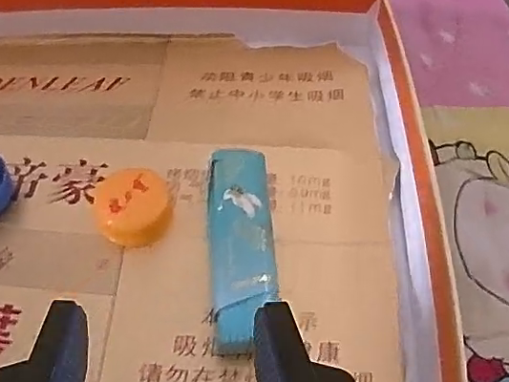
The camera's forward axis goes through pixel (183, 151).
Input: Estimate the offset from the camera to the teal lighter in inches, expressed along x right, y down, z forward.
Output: (0.9, 1.1, 8.1)
